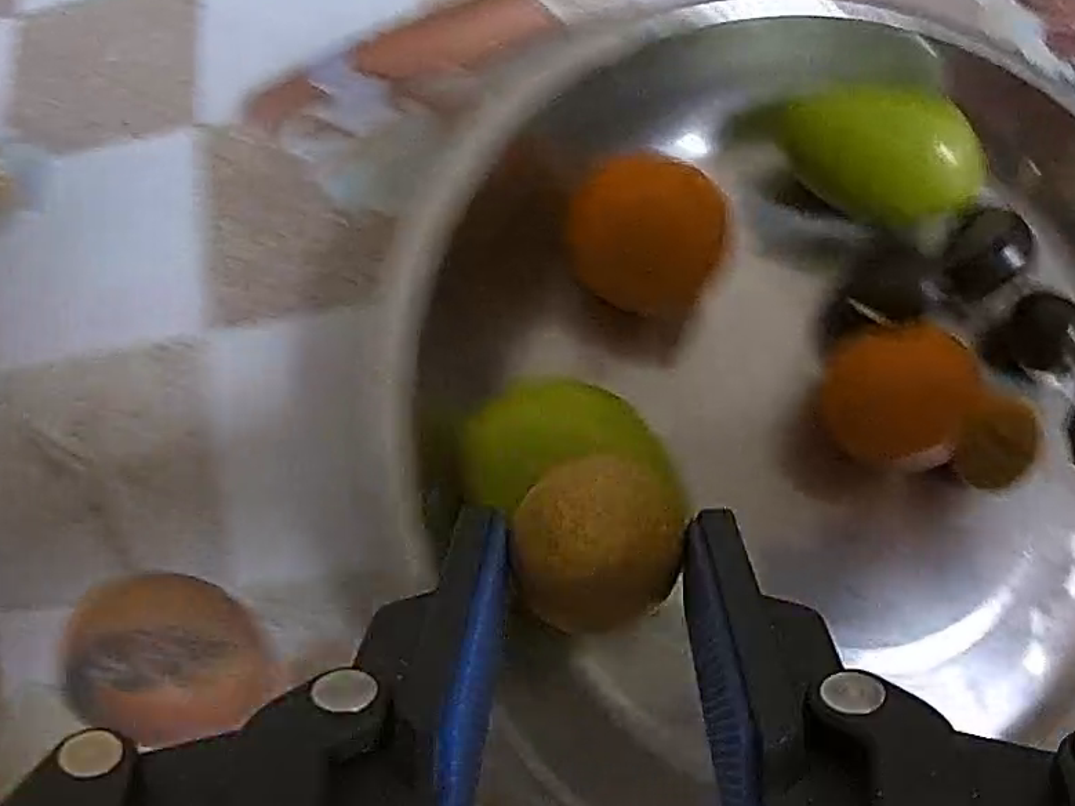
Q1. Tell me whether the small round yellow-orange fruit seen at (643, 229) needs to go down or up in the image to reach the small yellow-brown fruit seen at (598, 534).
A1. Down.

Q2. Answer farther or closer: relative to the camera, which way must the small yellow-brown fruit seen at (598, 534) move to reach the bowl seen at (1020, 610)?
A2. Farther.

Q3. Find the bowl seen at (1020, 610) in the image. Is the small round yellow-orange fruit seen at (643, 229) to the right or left of it?
A3. Left.

Q4. Destination is the small yellow-brown fruit seen at (598, 534). Moving the small round yellow-orange fruit seen at (643, 229) there: closer to the camera or farther from the camera?
A4. Closer.

